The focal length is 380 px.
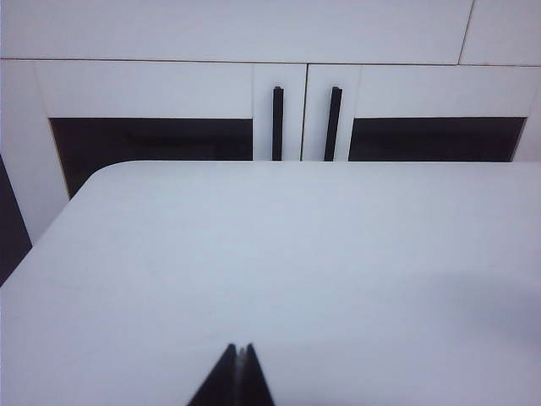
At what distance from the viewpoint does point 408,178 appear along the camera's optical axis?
1.545 feet

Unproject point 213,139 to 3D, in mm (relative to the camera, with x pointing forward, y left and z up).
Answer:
(531, 89, 89)

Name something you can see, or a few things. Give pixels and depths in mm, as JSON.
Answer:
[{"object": "large white desk", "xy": [280, 271], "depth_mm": 311}]

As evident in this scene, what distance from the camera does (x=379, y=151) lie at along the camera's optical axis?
1.857 ft

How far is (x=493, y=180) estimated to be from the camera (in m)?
0.474

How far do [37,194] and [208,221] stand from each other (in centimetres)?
31.4

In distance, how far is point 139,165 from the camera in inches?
18.92

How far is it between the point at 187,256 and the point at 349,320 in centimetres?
14.3

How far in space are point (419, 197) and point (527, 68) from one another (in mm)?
270

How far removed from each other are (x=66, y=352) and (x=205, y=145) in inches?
13.55

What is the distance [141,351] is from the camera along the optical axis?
0.788ft

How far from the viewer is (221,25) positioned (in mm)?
459

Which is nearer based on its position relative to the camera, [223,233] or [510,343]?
[510,343]

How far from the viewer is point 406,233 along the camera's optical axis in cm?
36.6

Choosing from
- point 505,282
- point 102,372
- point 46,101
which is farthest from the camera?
point 46,101

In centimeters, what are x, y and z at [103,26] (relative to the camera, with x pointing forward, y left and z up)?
(44.7, 20.2, 20.5)

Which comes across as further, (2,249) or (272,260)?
(2,249)

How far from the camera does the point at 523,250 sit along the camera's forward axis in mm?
347
